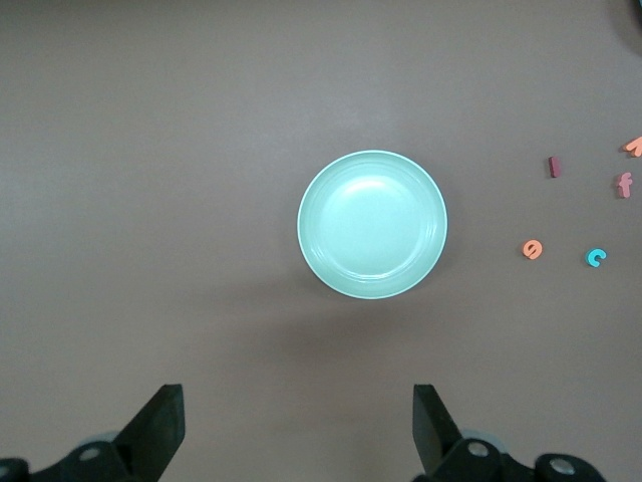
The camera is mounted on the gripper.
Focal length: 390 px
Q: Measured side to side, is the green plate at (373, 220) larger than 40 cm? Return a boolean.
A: False
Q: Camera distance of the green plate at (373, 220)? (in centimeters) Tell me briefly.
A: Estimated at 53.1 cm.
